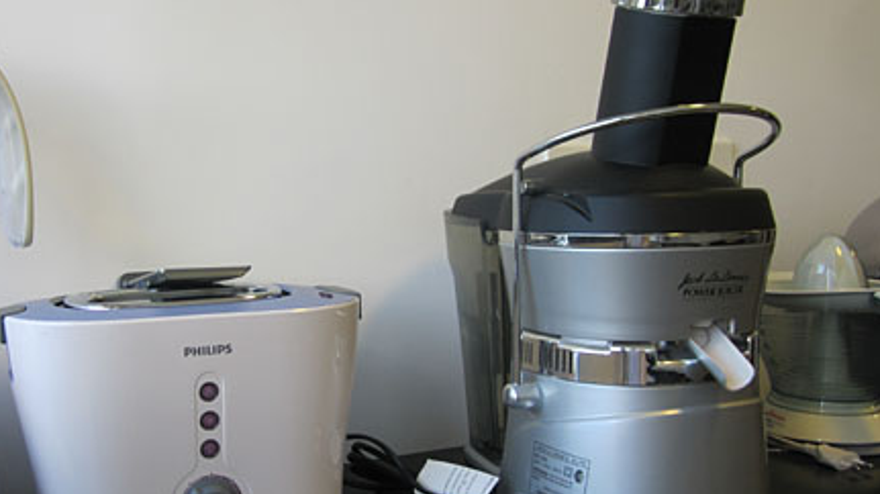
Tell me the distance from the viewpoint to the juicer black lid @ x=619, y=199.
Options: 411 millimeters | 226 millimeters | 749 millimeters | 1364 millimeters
749 millimeters
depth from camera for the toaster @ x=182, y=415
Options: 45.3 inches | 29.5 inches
29.5 inches
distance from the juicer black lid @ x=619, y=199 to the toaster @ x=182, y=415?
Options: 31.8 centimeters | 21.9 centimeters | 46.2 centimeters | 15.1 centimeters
31.8 centimeters
